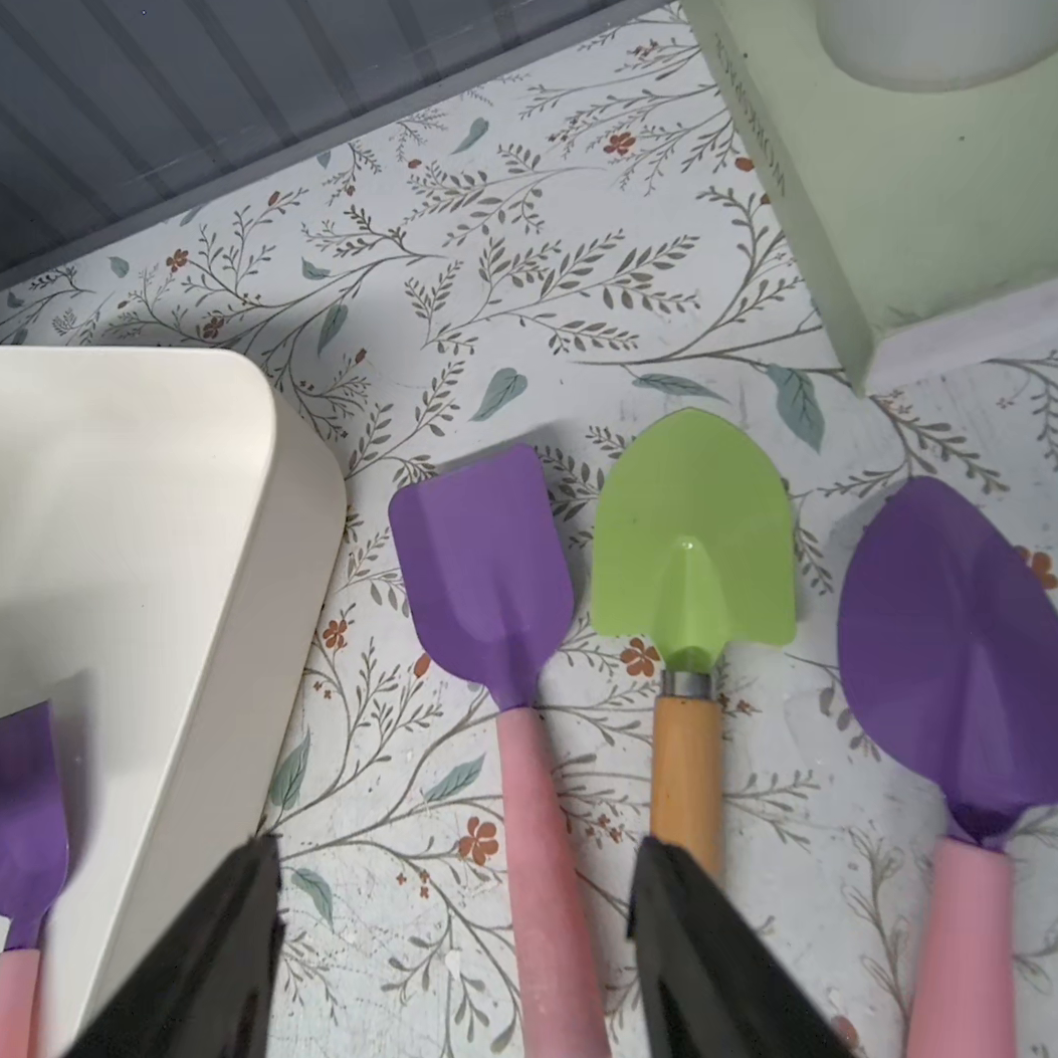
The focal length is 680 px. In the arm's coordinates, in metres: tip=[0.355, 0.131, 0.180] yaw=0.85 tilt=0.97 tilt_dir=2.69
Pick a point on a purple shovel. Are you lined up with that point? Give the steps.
Purple shovel: pixel (966, 690)
Spot straight below the gripper: (641, 866)
Gap right in the image ~ 0.102 m
Gap up in the image ~ 0.044 m
Image right, in the arm's axes = (cos(yaw), sin(yaw)) = (cos(0.85), sin(0.85)) = (0.660, 0.751)
Image up, in the arm's axes = (-sin(yaw), cos(yaw)) = (-0.751, 0.660)
Move = gap right * image right + gap up * image up = 0.102 * (0.660, 0.751) + 0.044 * (-0.751, 0.660) = (0.034, 0.106) m
Goal = tip + move = (0.355, 0.131) + (0.034, 0.106) = (0.389, 0.237) m
Distance to move = sqrt(0.034**2 + 0.106**2) = 0.111 m
Lined up (within 0.02 m)? 0.111 >= 0.02, so no
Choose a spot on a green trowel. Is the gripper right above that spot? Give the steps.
Green trowel: pixel (690, 522)
Spot straight below the gripper: (641, 866)
Gap right in the image ~ 0.032 m
Gap up in the image ~ 0.109 m
Image right, in the arm's axes = (cos(yaw), sin(yaw)) = (cos(0.85), sin(0.85)) = (0.660, 0.751)
Image up, in the arm's axes = (-sin(yaw), cos(yaw)) = (-0.751, 0.660)
Move = gap right * image right + gap up * image up = 0.032 * (0.660, 0.751) + 0.109 * (-0.751, 0.660) = (-0.061, 0.096) m
Goal = tip + move = (0.355, 0.131) + (-0.061, 0.096) = (0.294, 0.227) m
Distance to move = sqrt((-0.061)**2 + 0.096**2) = 0.114 m
Lined up (within 0.02 m)? 0.114 >= 0.02, so no
